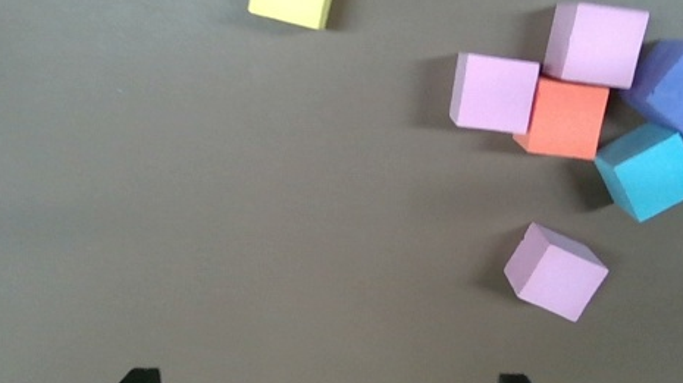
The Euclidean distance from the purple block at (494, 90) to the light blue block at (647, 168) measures 153 mm.
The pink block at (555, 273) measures 83 mm across.
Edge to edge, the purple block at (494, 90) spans 66 mm.
